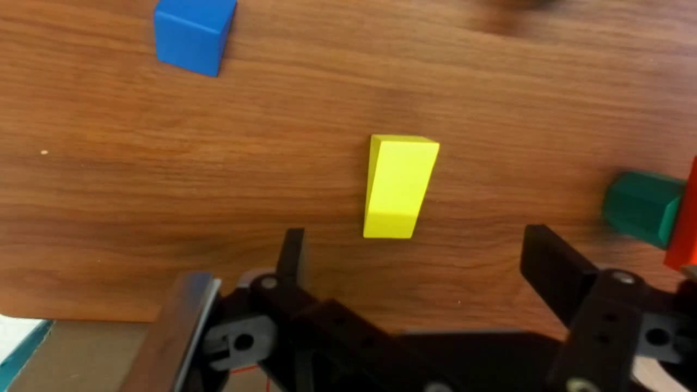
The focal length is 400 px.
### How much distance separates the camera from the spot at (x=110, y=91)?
211 mm.

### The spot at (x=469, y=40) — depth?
226 mm.

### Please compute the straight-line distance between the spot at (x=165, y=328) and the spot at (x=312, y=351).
35 mm.

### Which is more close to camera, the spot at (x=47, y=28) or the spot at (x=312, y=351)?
The spot at (x=312, y=351).

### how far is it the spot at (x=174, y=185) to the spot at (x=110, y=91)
58 mm.

